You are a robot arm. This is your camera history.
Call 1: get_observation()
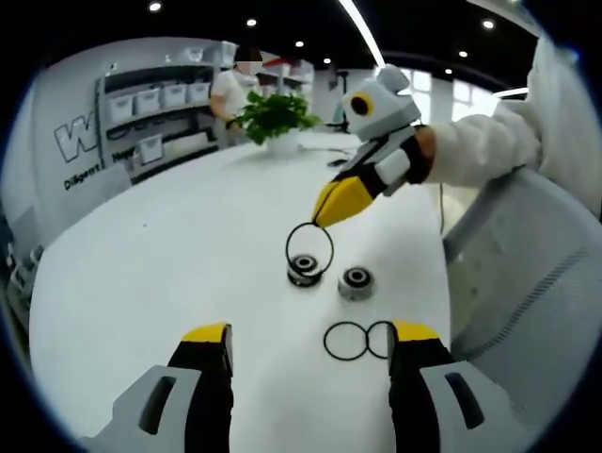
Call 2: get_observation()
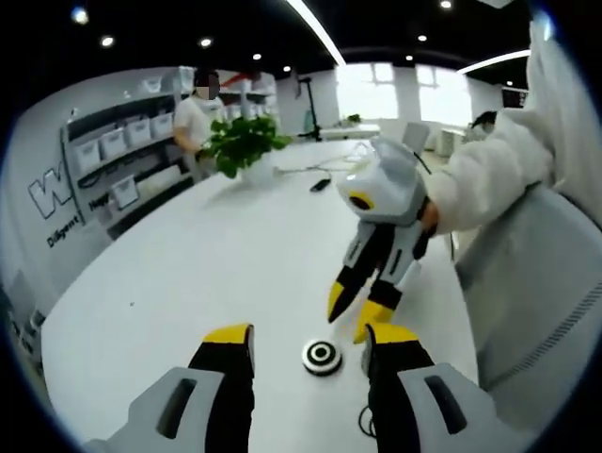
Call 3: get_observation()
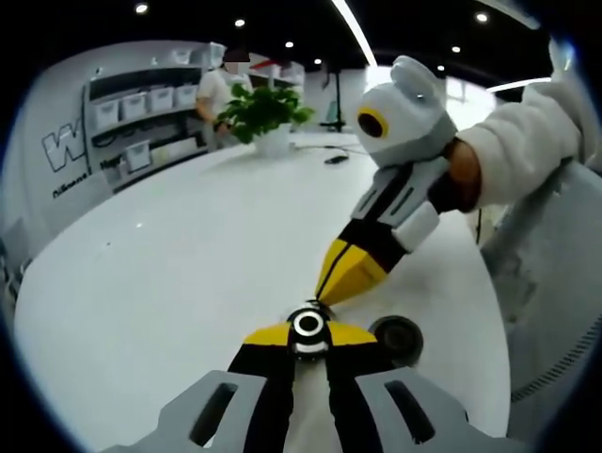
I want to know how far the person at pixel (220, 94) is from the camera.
1.149 m

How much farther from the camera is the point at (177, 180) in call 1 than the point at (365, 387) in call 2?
0.493 m

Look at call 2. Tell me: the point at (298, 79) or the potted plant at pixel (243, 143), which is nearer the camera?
the potted plant at pixel (243, 143)

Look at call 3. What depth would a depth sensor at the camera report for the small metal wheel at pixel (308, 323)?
0.125 m

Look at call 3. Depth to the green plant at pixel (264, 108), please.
0.588 m

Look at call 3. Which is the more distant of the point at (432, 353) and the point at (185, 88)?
the point at (185, 88)

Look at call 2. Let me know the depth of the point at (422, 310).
0.220 m

